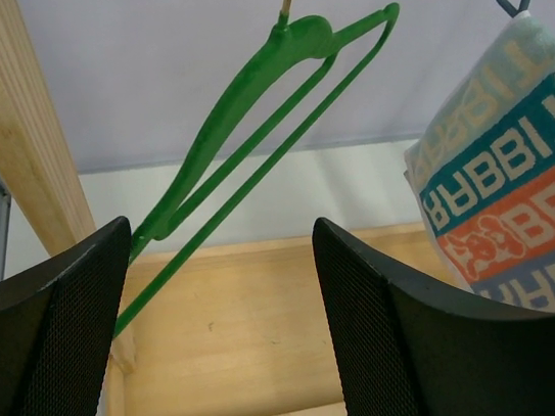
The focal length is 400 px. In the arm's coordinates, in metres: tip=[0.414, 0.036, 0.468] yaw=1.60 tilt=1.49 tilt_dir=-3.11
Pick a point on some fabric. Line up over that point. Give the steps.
Fabric: pixel (480, 165)
Where the gripper would land: (198, 392)
Error right in the picture ≈ 0.276 m
Error up in the picture ≈ 0.173 m
Picture right, in the arm's axes = (cos(yaw), sin(yaw)) = (cos(1.60), sin(1.60)) = (-0.029, 1.000)
Picture up, in the arm's axes = (-sin(yaw), cos(yaw)) = (-1.000, -0.029)
Move = error right × picture right + error up × picture up = 0.276 × (-0.029, 1.000) + 0.173 × (-1.000, -0.029) = (-0.181, 0.271) m
New position = tip + move = (0.414, 0.036) + (-0.181, 0.271) = (0.233, 0.307) m
Length of the move = √((-0.181)² + 0.271²) = 0.326 m
Lined up before moving (within 0.02 m)? 0.326 ≥ 0.02, so no
